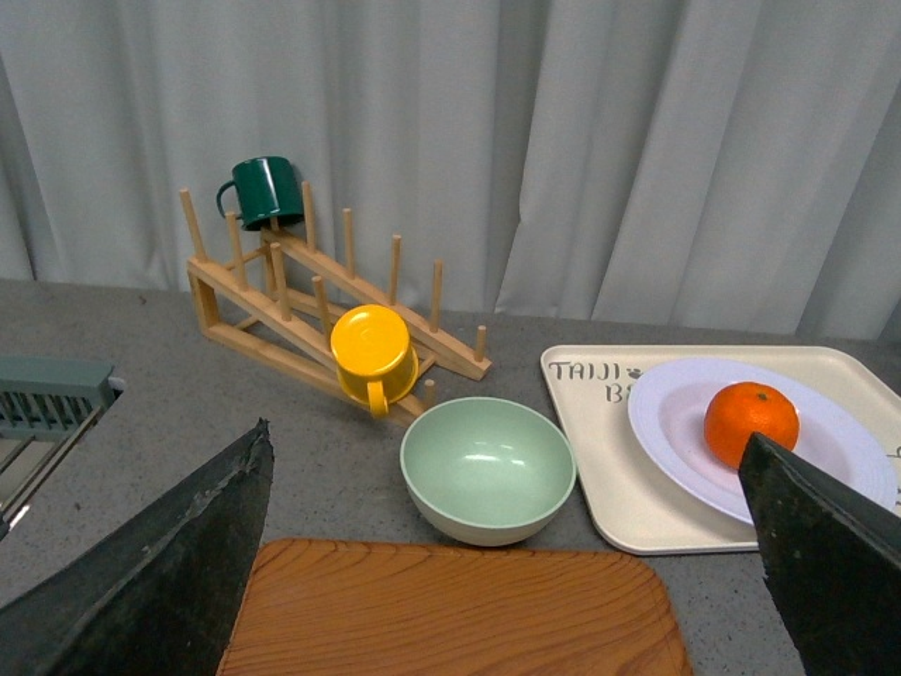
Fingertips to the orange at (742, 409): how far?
0.445 m
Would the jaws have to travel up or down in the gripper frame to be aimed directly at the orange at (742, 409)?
down
